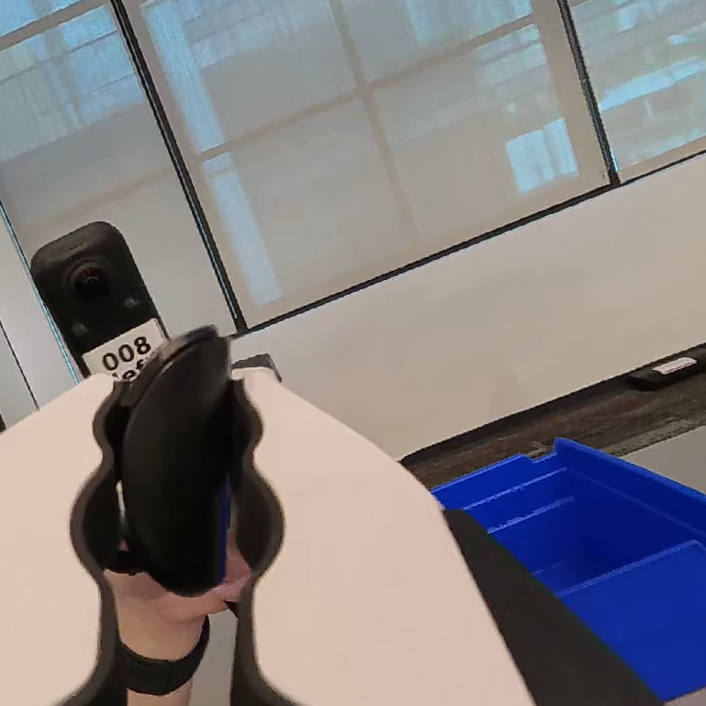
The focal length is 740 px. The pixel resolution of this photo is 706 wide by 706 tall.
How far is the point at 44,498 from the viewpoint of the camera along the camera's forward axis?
0.088 meters

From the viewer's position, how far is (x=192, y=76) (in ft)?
9.478

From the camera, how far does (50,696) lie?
2.48 inches

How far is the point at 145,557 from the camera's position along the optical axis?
0.379 ft

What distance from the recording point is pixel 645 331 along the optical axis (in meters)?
3.310

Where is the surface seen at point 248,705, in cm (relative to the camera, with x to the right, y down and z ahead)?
(-1.1, 3.6, 7.0)

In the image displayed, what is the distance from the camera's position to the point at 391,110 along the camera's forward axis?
3.079 meters

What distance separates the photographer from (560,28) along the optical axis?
3187 millimetres

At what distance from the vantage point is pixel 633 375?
327.5 cm

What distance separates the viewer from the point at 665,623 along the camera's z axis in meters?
0.477
